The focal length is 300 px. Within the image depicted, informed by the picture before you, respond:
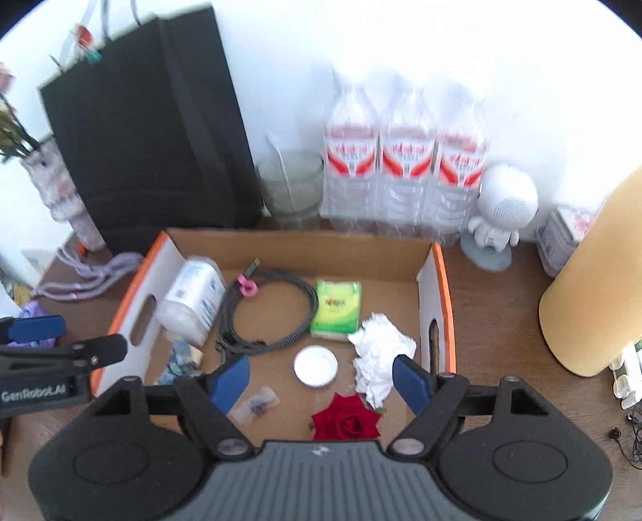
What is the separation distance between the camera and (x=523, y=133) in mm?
272

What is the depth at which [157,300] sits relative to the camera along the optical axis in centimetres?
33.2

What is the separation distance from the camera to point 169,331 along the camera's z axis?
0.989ft

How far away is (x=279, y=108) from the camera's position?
1.054 feet

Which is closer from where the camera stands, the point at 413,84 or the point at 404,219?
the point at 413,84

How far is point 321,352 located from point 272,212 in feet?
0.64

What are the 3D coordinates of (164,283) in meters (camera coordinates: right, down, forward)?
(-0.202, -0.007, 0.345)

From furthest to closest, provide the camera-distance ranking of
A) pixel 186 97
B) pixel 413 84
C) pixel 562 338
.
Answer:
1. pixel 562 338
2. pixel 413 84
3. pixel 186 97

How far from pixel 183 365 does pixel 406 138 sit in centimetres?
33.6

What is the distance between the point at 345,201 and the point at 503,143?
8.80 inches

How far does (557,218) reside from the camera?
32.6 cm

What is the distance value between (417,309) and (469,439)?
290 millimetres

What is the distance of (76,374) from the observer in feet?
0.36

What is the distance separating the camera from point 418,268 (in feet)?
1.11

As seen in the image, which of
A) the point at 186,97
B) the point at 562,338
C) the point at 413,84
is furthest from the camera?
the point at 562,338

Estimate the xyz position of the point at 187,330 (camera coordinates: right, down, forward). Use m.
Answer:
(-0.144, 0.044, 0.296)

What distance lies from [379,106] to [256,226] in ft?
0.83

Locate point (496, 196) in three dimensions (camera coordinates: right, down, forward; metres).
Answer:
(0.203, -0.108, 0.295)

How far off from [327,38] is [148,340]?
404mm

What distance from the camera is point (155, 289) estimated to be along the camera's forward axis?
327 millimetres

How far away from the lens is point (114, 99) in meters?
0.21

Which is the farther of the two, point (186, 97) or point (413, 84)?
point (413, 84)

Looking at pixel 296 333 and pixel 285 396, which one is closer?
pixel 285 396
